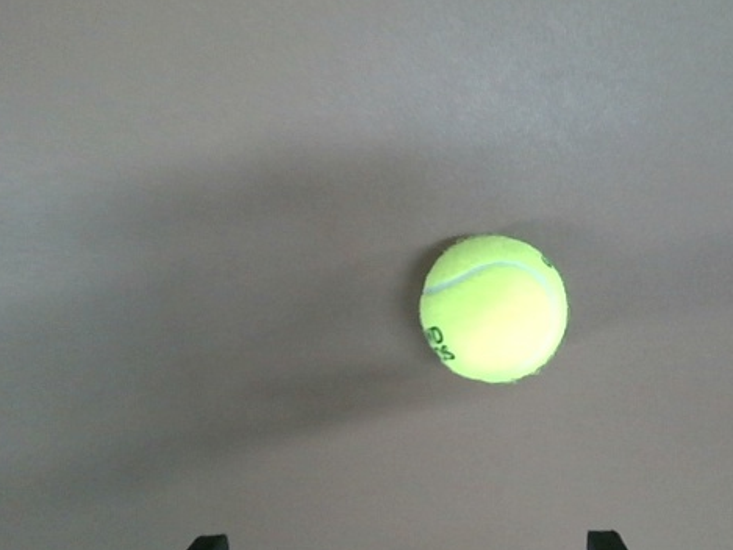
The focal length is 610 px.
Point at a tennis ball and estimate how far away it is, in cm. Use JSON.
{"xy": [493, 297], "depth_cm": 25.5}
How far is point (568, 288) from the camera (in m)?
0.32
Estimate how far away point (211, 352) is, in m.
0.31
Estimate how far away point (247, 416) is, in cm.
32.2
